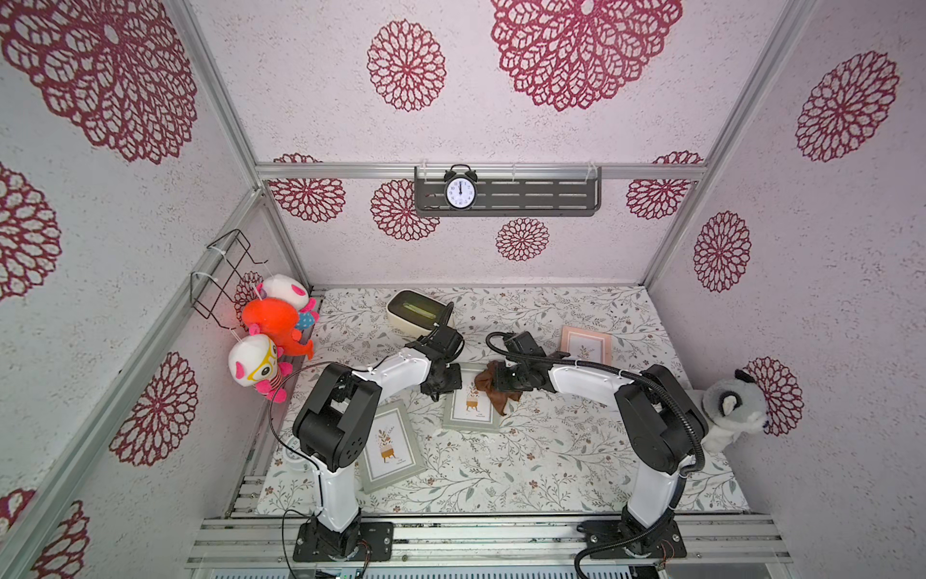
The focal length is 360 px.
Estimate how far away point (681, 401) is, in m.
0.520
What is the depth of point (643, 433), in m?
0.510
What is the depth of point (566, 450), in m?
0.883
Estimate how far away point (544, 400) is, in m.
0.975
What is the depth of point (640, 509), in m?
0.636
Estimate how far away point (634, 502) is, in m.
0.639
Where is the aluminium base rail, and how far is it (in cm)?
(417, 538), 76.7 cm
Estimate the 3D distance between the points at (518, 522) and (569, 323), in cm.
60.3
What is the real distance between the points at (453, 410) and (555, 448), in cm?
26.9
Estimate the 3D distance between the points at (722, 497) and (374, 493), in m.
0.792
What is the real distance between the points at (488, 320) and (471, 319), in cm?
5.6
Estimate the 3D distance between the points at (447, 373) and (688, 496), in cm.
61.6
